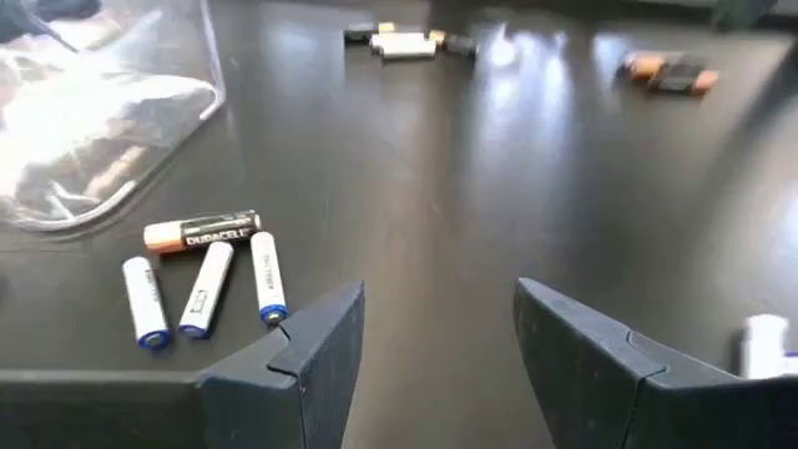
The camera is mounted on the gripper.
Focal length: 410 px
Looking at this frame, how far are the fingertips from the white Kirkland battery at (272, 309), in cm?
8.4
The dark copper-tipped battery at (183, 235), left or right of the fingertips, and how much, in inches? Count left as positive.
4.4
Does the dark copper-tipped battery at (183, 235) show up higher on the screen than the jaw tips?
yes
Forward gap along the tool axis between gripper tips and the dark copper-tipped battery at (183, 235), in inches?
2.9
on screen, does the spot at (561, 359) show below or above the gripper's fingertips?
below
